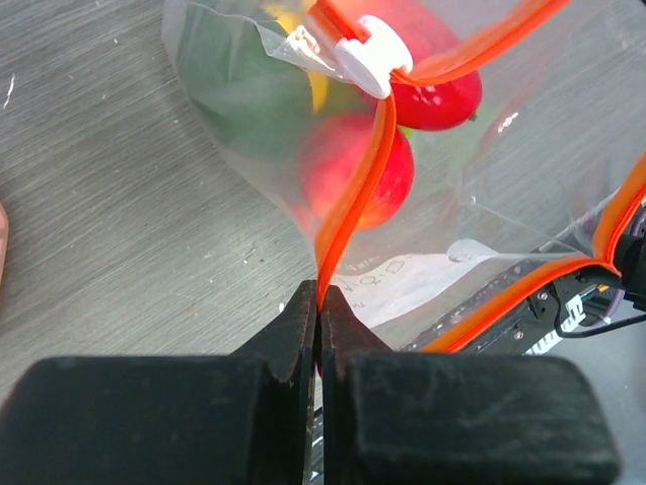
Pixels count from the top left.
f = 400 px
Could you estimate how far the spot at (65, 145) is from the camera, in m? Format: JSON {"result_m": 0.302}
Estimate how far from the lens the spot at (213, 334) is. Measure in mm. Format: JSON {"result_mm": 361}
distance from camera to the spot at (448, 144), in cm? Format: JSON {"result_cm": 41.1}
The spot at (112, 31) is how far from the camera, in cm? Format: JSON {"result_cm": 30.0}
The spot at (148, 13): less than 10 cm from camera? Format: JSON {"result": false}
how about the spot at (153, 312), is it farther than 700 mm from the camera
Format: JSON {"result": false}
